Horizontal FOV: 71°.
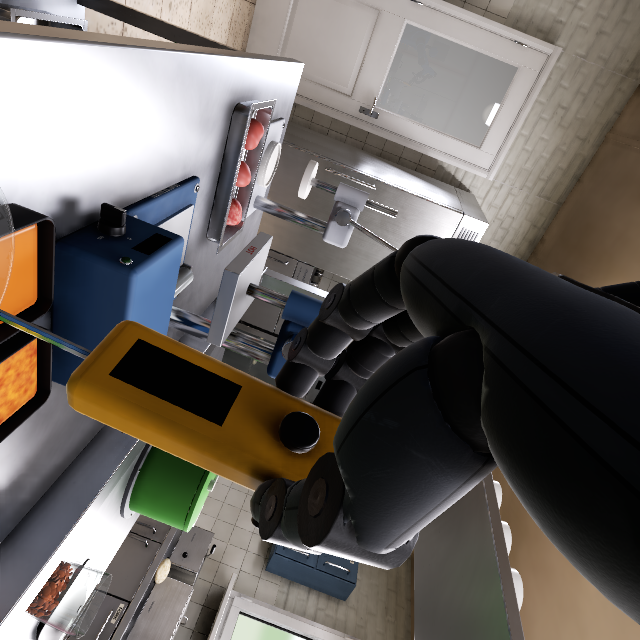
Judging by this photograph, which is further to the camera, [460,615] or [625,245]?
[625,245]

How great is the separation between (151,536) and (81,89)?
8.723 ft

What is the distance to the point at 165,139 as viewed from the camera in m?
0.66

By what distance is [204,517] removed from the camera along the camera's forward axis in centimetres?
341.1

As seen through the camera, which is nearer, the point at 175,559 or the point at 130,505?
the point at 130,505

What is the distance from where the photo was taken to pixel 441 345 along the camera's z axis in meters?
0.09

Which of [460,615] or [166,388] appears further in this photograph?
[460,615]

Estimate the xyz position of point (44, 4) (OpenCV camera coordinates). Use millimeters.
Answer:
(-711, -815, 1161)

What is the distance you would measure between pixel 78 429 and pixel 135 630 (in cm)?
207.3

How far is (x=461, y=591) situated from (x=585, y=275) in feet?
8.30

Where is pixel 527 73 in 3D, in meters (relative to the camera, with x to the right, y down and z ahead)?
(1.401, -1.664, 3.034)

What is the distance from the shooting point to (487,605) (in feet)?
2.34

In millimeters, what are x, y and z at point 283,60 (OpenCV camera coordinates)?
(-89, -630, 1091)

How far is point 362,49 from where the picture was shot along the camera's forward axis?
10.318 ft

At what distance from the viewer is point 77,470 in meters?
0.77

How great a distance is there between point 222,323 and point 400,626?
342.7 centimetres

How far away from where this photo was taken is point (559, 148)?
3.31m

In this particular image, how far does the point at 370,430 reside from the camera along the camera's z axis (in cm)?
9.2

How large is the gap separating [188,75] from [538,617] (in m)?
2.52

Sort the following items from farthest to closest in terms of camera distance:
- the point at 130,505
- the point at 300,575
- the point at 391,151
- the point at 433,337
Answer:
the point at 391,151, the point at 300,575, the point at 130,505, the point at 433,337

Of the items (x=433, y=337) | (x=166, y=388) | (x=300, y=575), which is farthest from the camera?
(x=300, y=575)

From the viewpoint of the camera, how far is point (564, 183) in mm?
3410

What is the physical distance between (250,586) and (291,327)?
3.03m
